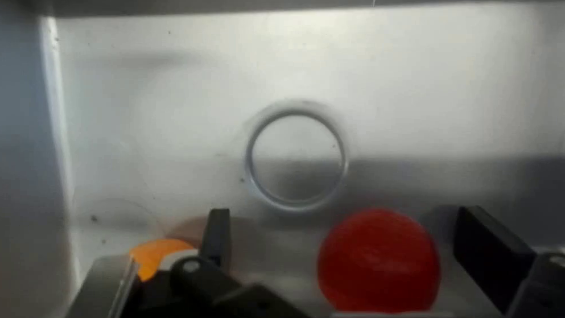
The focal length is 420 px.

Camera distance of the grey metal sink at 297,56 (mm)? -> About 168 millimetres
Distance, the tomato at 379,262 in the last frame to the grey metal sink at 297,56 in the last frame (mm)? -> About 85 millimetres
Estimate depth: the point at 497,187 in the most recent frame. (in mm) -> About 166 millimetres
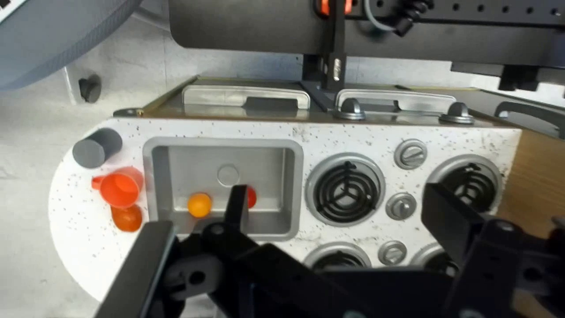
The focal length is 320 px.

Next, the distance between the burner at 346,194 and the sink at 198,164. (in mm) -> About 271 millimetres
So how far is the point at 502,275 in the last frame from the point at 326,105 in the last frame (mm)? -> About 513 millimetres
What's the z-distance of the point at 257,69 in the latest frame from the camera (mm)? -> About 1015 millimetres
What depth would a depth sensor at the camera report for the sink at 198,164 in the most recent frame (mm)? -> About 596 millimetres
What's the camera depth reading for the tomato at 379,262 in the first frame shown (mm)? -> About 146 millimetres
